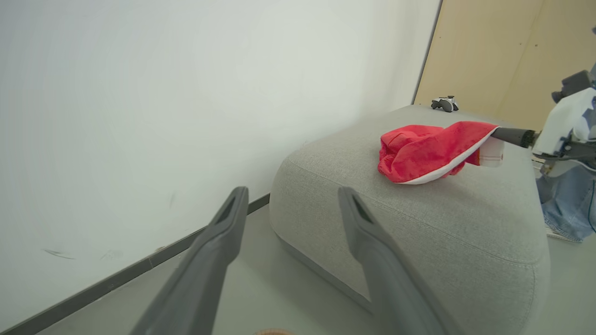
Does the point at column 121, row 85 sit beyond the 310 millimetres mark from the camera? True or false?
true
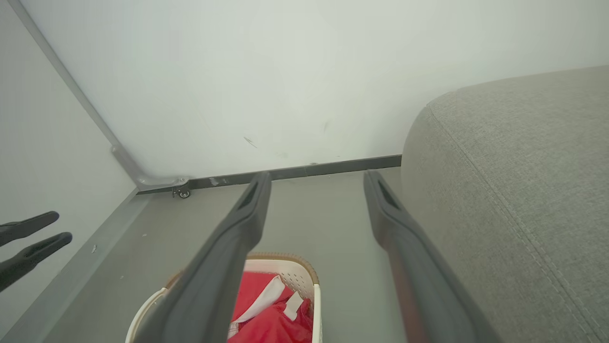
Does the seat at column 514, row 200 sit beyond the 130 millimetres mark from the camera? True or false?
true
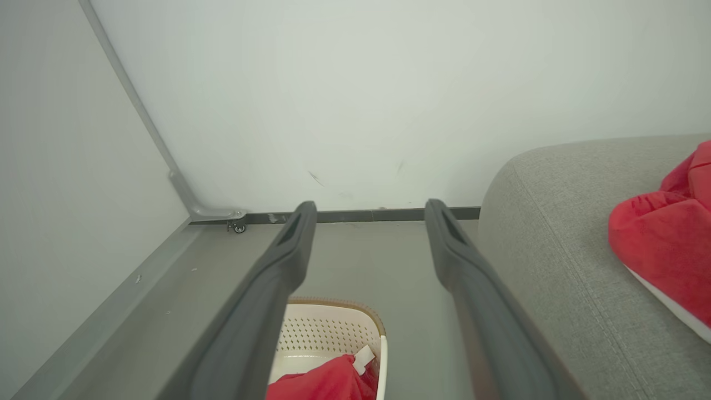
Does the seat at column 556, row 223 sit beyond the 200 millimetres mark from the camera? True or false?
true
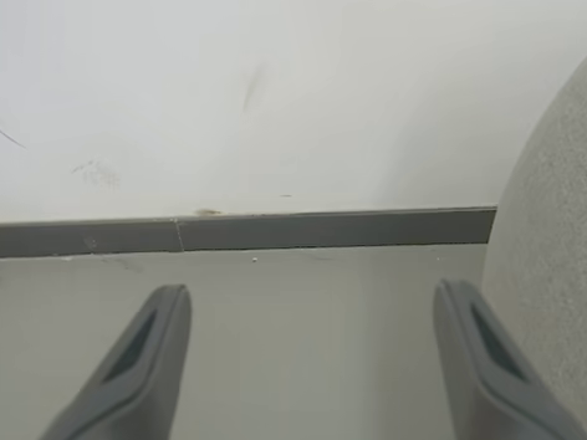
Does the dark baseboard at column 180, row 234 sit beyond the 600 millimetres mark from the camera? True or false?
true
